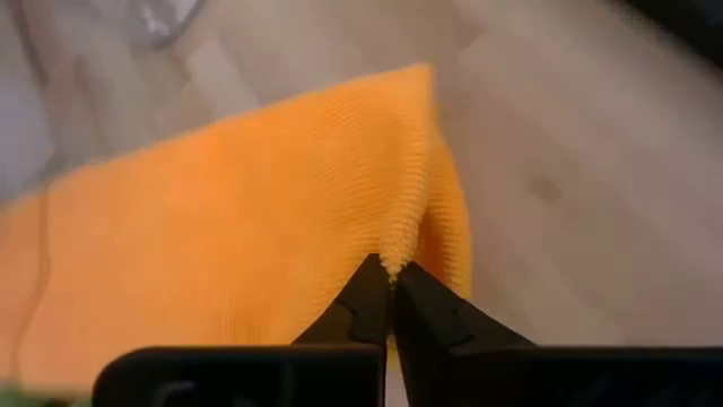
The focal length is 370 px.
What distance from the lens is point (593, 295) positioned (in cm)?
11.9

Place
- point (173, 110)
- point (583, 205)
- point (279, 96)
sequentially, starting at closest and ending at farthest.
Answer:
point (583, 205), point (279, 96), point (173, 110)

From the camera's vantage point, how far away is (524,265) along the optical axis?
128mm

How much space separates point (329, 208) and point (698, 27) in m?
0.135

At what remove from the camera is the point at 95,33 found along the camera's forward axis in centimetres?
23.4

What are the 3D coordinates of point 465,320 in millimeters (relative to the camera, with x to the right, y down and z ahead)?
(20, 21, 66)

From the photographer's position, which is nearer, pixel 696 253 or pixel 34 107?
pixel 696 253

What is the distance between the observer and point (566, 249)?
0.125 metres

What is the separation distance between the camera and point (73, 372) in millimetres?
151

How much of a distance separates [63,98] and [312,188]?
8.26 inches

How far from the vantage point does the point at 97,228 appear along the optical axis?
0.168 m

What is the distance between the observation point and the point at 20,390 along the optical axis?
0.155 metres

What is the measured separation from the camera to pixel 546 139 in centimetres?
13.4

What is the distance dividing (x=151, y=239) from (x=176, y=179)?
0.028 metres

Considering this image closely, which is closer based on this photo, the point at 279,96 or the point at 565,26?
the point at 565,26

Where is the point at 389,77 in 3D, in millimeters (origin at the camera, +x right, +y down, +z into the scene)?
(11, -45, 129)

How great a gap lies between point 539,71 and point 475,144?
0.037 meters

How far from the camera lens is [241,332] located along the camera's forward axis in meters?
0.132

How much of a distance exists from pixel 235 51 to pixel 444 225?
5.92 inches

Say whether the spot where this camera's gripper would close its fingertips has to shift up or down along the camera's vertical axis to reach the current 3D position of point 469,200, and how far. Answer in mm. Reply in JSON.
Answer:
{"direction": "up", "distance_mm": 20}

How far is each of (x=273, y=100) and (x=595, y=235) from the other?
0.480 feet

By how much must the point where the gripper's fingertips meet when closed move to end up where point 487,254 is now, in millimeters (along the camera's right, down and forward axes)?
(36, 0, 23)

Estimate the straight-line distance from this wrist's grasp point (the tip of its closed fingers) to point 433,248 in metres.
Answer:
0.013

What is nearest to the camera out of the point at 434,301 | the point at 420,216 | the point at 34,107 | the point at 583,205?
the point at 434,301

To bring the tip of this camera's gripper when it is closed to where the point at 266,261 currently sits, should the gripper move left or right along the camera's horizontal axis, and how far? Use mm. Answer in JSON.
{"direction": "left", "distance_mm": 45}

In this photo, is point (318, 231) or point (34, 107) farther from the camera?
point (34, 107)

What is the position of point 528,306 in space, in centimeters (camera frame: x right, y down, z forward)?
(5.8, 3.5, 12.5)
